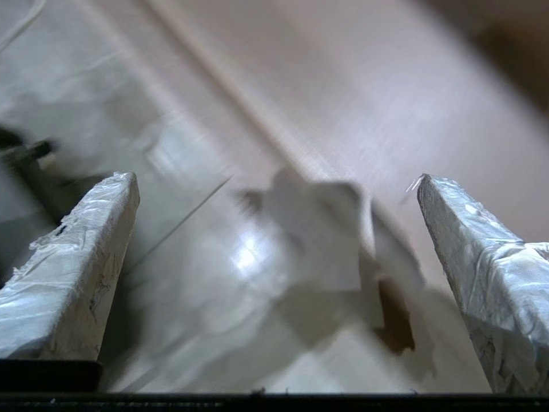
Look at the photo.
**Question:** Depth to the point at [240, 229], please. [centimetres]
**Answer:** 61.3 centimetres

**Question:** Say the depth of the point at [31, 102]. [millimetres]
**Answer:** 680 millimetres

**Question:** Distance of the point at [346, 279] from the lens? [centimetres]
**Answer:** 58.5 centimetres

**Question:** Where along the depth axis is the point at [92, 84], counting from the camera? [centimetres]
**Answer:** 65.4 centimetres

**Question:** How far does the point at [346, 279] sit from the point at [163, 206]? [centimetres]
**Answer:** 33.5 centimetres

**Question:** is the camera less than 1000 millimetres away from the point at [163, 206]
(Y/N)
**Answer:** Y

